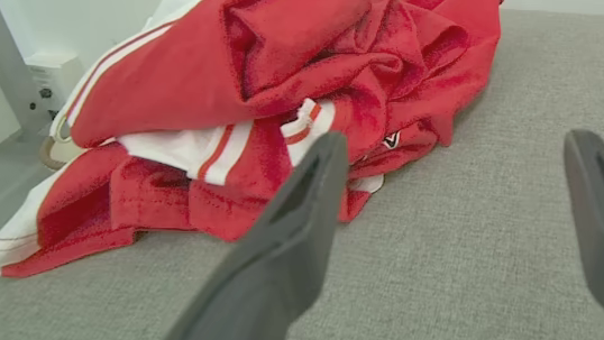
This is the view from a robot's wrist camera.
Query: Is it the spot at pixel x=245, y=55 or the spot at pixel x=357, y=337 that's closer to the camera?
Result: The spot at pixel x=357, y=337
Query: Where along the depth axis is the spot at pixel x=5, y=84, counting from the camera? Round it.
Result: Approx. 87 centimeters
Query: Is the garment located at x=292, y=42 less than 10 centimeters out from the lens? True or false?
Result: False
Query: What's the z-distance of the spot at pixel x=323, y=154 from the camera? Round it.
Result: Approx. 10 centimeters
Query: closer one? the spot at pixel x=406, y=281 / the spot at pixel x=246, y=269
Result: The spot at pixel x=246, y=269
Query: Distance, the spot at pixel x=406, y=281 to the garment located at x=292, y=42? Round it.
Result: Approx. 11 centimeters
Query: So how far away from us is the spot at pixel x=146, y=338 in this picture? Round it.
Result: Approx. 24 centimeters
